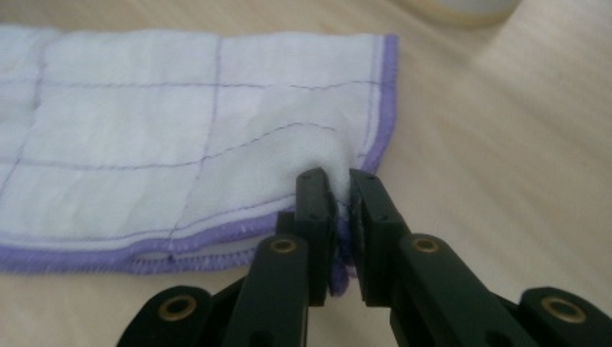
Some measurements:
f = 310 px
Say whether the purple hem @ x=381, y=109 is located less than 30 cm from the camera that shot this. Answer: yes
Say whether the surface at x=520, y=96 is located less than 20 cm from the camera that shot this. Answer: yes
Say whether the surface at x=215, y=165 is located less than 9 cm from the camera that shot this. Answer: no
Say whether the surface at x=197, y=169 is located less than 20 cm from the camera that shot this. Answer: yes
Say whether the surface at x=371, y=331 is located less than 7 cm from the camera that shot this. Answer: no
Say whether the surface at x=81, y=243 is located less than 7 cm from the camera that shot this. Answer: no
